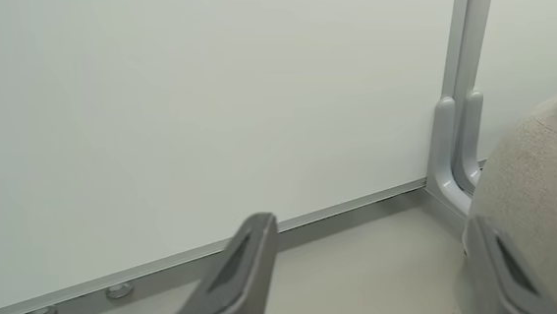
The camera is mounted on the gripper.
Could you estimate how far pixel [135, 7] is from the camera in inches? A rough figure will do. Say it as you would aloud.
Answer: Twenty inches.
How much further away from here is pixel [471, 111] than pixel [391, 39] in inches? A rough figure will do. Say it as you would aloud.
Answer: Four inches.
Along the viewing direction, how far away is pixel [31, 214] in inches? A rough figure will do. Say it as you would aloud.
Answer: Twenty-two inches.
How far would I have to move to get from pixel [391, 39] to pixel [71, 97] in a straight line in inches? A rough figure will do. Say it as you would aloud.
Answer: Sixteen inches.
Give me the depth of pixel [71, 97]. Use inches. A rough figure will do. Say it as you would aloud.
Answer: Twenty-one inches.
